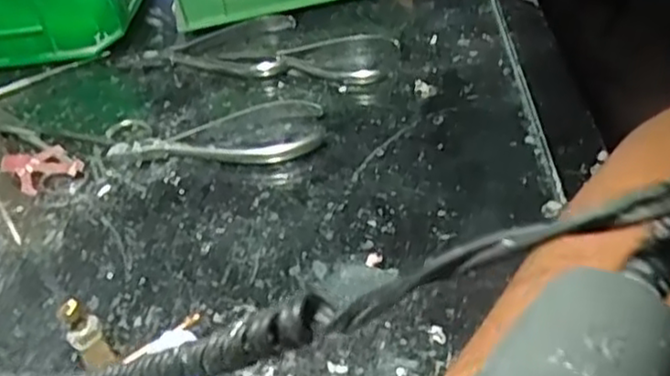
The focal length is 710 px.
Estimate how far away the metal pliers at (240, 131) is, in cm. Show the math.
Opposite edges: (106, 158), (323, 125)
Physical size across the line of sight ≈ 13.2 cm
Size in pixels = √((323 − 106)² + (158 − 125)²) = 219 px
Distance = focal length × physical size / size in pixels = 710 × 13.2 / 219 = 42.8 cm
